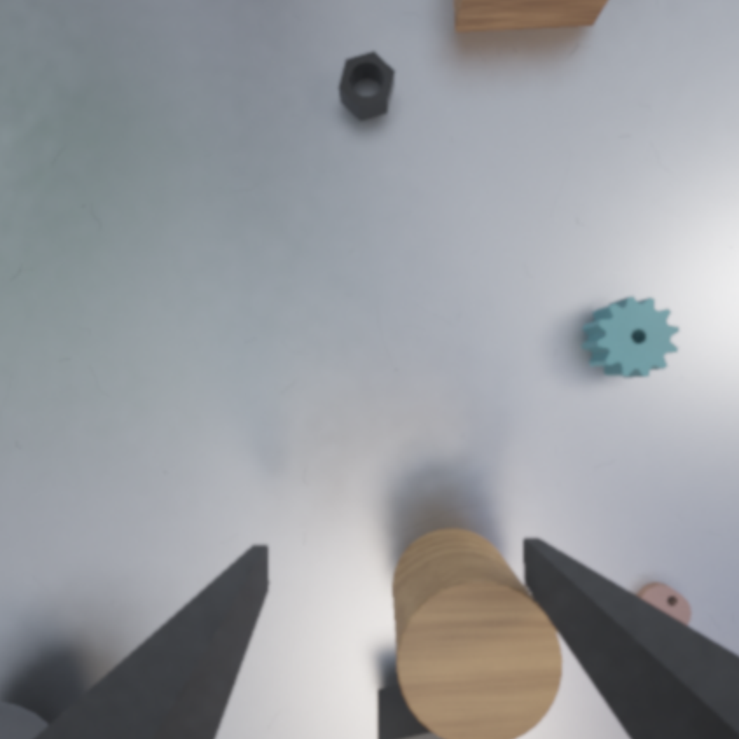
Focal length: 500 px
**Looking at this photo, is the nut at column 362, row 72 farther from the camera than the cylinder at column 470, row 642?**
Yes.

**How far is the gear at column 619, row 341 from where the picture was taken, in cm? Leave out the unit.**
18.0

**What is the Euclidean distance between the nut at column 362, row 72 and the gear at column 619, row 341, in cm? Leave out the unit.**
14.0

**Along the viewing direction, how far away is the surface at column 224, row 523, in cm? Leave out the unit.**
19.4

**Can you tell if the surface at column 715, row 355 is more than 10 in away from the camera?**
No.

